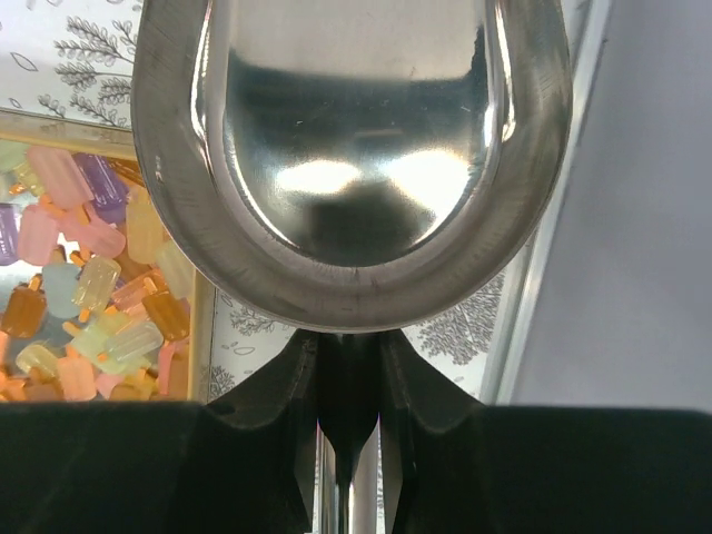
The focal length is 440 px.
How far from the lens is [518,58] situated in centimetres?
12.1

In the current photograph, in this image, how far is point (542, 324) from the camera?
0.267m

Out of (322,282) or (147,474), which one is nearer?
(147,474)

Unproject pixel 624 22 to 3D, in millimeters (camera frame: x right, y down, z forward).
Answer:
(132, -123, 213)

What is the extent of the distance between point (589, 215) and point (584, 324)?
0.211ft

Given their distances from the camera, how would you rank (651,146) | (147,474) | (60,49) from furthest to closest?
(651,146) > (60,49) > (147,474)

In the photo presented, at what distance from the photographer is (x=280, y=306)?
0.389 feet

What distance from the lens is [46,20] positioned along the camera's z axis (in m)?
0.176

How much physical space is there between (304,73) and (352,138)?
2.4 cm

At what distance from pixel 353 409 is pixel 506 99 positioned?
0.316ft

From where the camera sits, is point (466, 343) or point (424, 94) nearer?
point (424, 94)

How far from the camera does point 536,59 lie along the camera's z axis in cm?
11.9

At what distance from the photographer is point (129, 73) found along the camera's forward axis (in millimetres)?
187

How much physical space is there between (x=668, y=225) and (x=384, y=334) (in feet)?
0.541

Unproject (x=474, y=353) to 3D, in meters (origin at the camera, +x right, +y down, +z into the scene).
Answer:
(0.071, 0.049, 0.264)

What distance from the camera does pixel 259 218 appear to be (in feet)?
0.421

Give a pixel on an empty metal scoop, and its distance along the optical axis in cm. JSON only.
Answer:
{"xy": [350, 156], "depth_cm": 12.8}

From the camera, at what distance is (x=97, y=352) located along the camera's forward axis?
218mm
